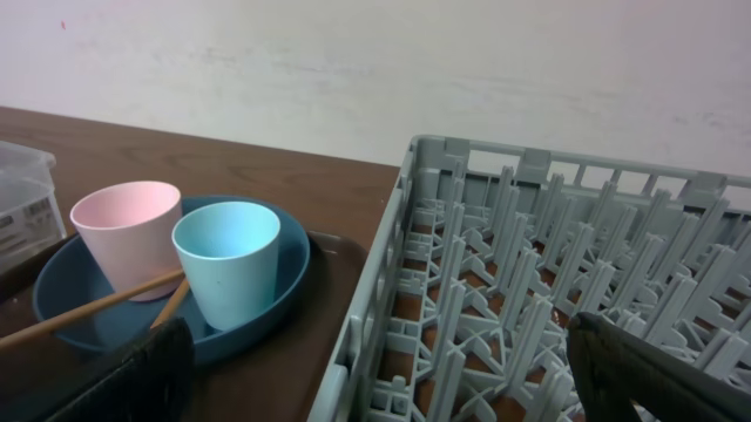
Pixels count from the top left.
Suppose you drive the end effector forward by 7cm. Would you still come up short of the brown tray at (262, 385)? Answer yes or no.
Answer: Yes
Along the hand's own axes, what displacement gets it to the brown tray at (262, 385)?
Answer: Left: 7.9cm, down: 15.4cm, forward: 12.1cm
